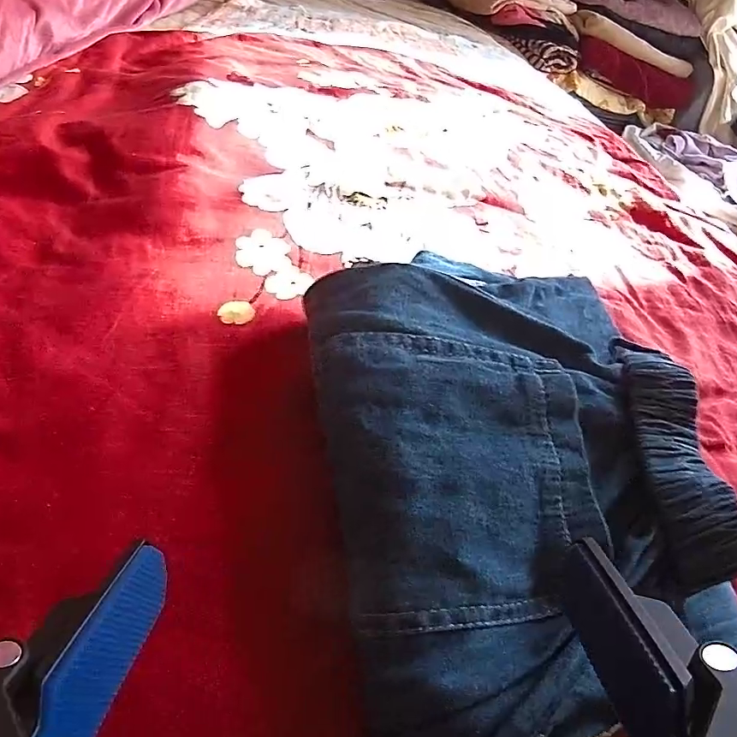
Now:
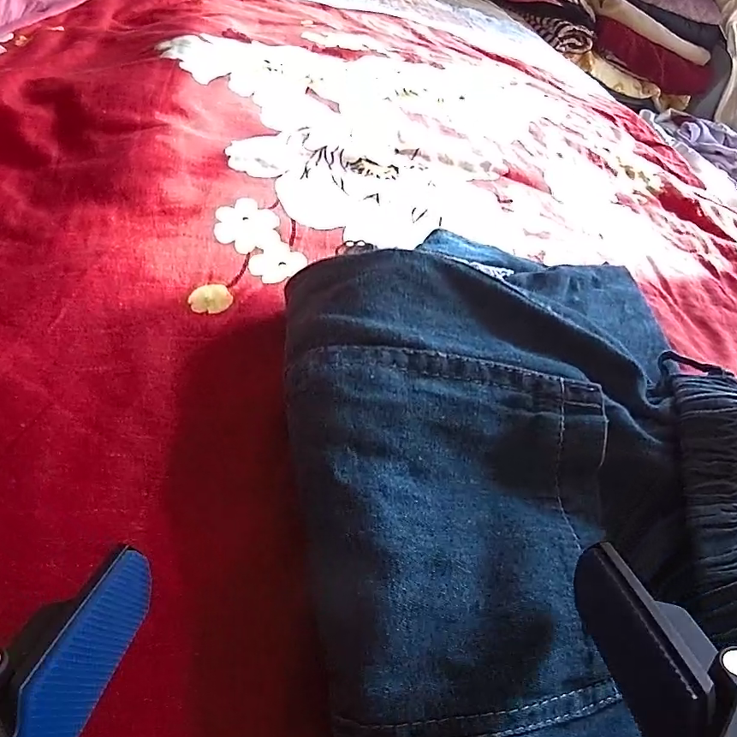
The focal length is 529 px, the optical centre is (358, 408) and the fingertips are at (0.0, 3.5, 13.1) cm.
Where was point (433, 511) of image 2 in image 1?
[442, 445]
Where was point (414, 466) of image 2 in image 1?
[426, 411]
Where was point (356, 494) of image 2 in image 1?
[378, 437]
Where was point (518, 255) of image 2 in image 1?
[491, 270]
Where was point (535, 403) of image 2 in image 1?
[513, 370]
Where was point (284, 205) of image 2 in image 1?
[292, 234]
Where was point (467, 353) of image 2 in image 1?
[455, 339]
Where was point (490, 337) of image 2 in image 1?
[471, 330]
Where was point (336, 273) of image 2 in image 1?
[348, 281]
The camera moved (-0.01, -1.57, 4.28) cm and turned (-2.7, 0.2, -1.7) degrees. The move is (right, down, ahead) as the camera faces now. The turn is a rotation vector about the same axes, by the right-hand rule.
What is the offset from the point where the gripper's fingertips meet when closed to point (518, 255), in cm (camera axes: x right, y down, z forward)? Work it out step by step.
In image 1: (491, 270)
Lens distortion: small
Without the rotation = (491, 270) rotated by (2.7, -0.2, 1.7) degrees = (495, 247)
Parallax in x = 495 - 518 = -23 px
Pixels from centre = 495 - 358 = 137 px
Depth = (focal length * move right - pixels from centre * move ahead) / parallax = (529 * (-0.01) - 137 * 4.28) / (-23) = (-5.29 - 586.36) / (-23) = -591.65 / (-23) = 25.7 cm
Right of the camera: about 8.3 cm
Down from the camera: about -7.9 cm
From the fingertips = (right, down, depth) - fingertips = (8.3, -7.9, 25.7) - (0.0, 3.5, 13.1) = (8.3, -11.4, 12.6) cm
Between the fingers? no
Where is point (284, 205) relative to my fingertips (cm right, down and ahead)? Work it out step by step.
In image 1: (292, 234)
Lens distortion: too large to triangulate
Depth by eye: about 22.2 cm
Right of the camera: about -3.3 cm
Down from the camera: about -9.1 cm
From the fingertips = (right, down, depth) - fingertips = (-3.3, -9.1, 22.2) - (0.0, 3.5, 13.1) = (-3.3, -12.6, 9.1) cm
Between the fingers? no
